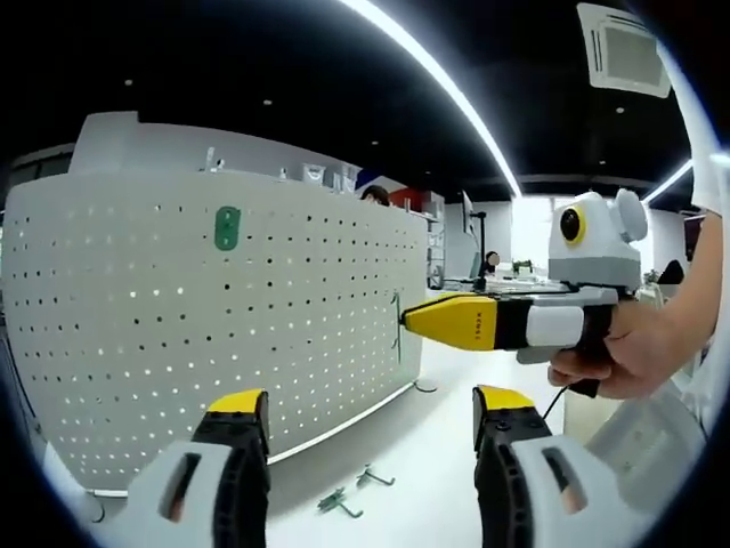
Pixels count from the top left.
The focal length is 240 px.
**how far is it the white perforated mounting plate at column 172, row 308 to the white worktop at column 434, row 446
(in mm)**
397 millimetres

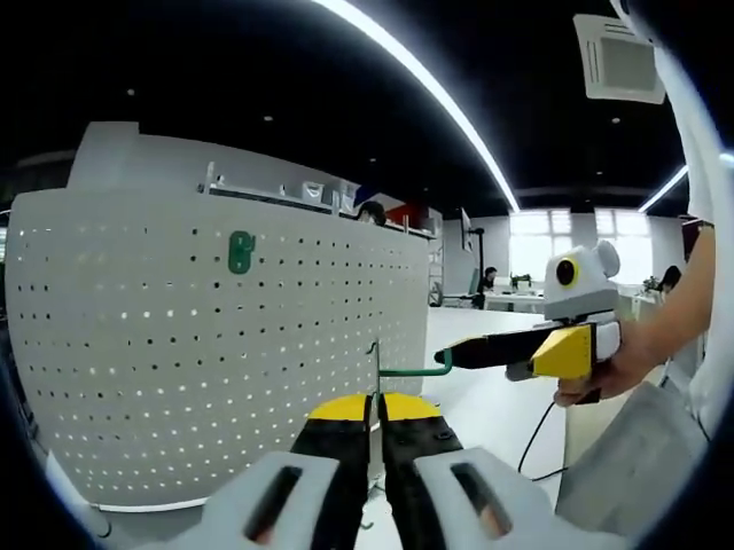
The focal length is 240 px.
**how far is it the small green mounting plate at column 240, row 251 to the spot at column 435, row 266
(in mm)**
4733 millimetres

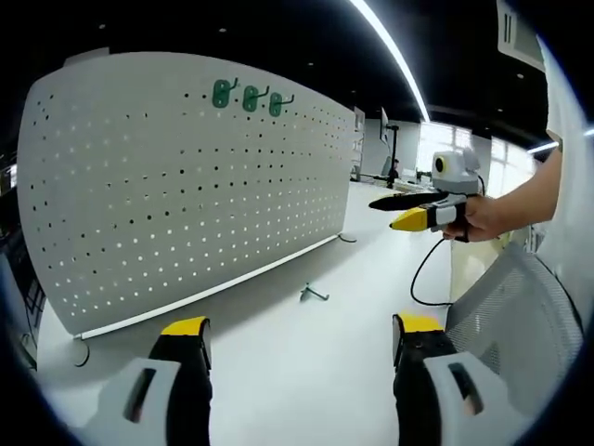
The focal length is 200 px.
**how far is it the white perforated mounting plate at column 186, row 177 to the spot at column 311, row 302
(in mm)**
272 millimetres

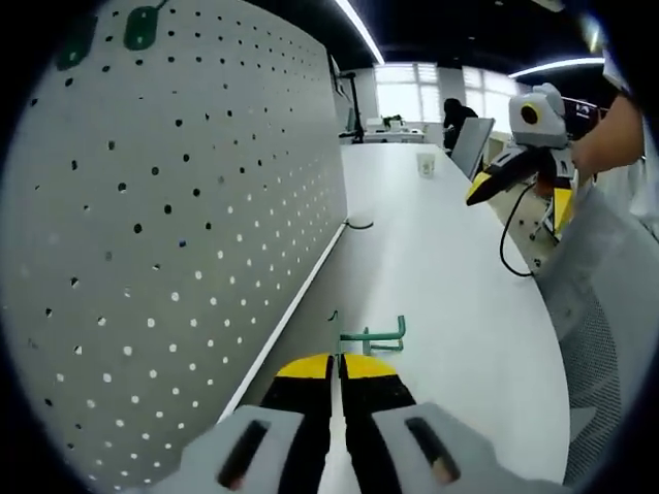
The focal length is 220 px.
**how far is it the laptop at column 472, row 143 to the white pegboard at column 185, row 227
(in mm)**
1019 millimetres

